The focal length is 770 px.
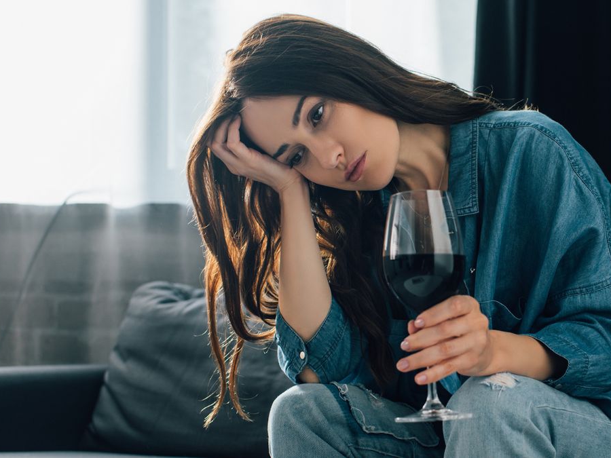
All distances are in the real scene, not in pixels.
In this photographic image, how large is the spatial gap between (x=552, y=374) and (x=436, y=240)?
31 centimetres

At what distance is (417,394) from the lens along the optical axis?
4.30ft

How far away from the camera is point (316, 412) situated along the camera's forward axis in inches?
45.6

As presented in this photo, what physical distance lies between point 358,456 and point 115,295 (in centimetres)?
136

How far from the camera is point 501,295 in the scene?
3.88ft

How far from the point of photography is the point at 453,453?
907 mm

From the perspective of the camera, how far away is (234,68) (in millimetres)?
1260

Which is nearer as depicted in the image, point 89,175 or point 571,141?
point 571,141

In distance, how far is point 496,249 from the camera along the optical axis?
1151mm

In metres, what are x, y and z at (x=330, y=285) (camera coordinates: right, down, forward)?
(0.05, 0.10, 1.40)

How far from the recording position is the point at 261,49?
125 cm

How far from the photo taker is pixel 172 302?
2.02 meters

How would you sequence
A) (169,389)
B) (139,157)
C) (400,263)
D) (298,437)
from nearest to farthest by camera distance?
(400,263) < (298,437) < (169,389) < (139,157)

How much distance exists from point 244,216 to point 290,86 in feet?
1.08

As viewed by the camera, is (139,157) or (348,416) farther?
(139,157)

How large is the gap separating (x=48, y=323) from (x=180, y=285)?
504mm

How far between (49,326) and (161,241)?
429 mm

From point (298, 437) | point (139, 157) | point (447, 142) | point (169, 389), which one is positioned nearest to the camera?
point (298, 437)

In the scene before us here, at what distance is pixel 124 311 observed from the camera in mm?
2369

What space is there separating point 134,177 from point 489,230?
1.42m

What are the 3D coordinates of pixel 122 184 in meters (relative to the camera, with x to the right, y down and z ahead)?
(-0.56, -0.14, 2.35)

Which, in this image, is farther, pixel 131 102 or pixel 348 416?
pixel 131 102

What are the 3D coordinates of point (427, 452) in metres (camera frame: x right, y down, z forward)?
(0.19, 0.35, 1.22)
